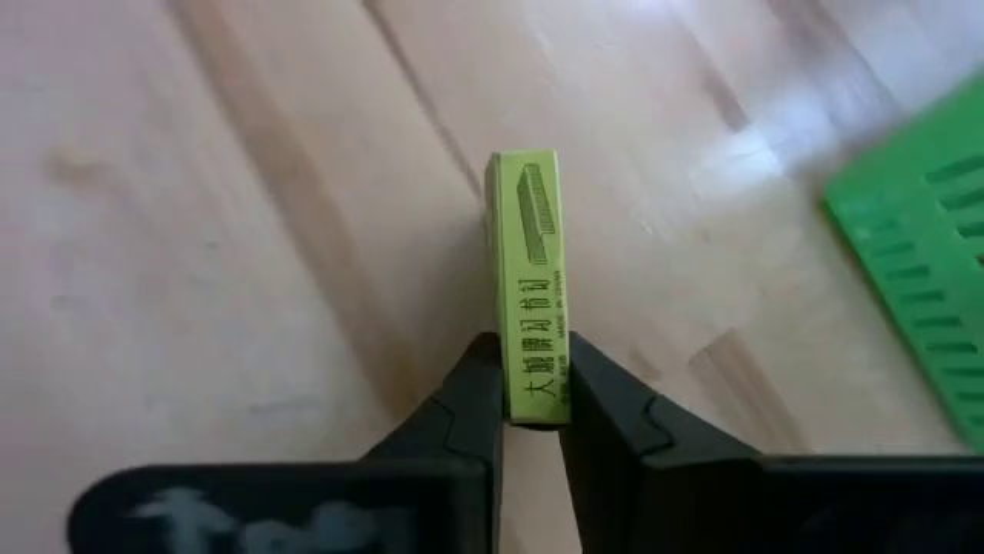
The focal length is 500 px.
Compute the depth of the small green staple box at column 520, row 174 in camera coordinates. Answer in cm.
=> about 9.3 centimeters
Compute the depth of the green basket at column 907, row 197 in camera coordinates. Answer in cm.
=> about 12.1 centimeters
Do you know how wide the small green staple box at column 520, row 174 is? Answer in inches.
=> about 0.5 inches
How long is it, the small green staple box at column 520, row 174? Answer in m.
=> about 0.049 meters
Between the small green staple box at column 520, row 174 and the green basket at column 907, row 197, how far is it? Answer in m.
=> about 0.100 meters
